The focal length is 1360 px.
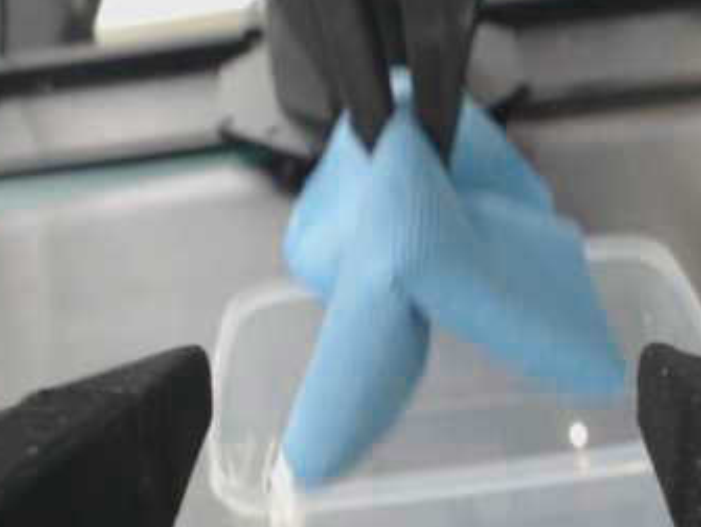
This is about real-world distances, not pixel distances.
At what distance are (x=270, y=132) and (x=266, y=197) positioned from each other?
0.045m

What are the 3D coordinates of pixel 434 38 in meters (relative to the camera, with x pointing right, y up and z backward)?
(0.020, 0.053, -0.325)

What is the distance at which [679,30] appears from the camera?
0.887 meters

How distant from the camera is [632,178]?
29.20 inches

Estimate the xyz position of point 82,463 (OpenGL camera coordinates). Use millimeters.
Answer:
(-23, -17, -116)

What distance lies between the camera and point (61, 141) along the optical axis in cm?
85.6

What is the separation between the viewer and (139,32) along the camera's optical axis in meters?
1.119

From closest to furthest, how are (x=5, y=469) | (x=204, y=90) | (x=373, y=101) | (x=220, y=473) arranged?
1. (x=5, y=469)
2. (x=373, y=101)
3. (x=220, y=473)
4. (x=204, y=90)

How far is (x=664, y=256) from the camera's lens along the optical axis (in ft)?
1.860

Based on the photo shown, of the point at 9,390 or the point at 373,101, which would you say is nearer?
the point at 373,101

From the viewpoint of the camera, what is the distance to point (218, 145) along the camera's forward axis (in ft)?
2.680

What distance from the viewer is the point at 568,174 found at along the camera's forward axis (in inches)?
29.63

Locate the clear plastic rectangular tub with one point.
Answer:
(459, 498)

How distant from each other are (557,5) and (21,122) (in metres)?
0.363

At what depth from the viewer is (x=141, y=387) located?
0.133 meters

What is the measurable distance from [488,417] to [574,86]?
30.3 cm

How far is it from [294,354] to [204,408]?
1.407ft

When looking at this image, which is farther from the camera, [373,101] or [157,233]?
[157,233]
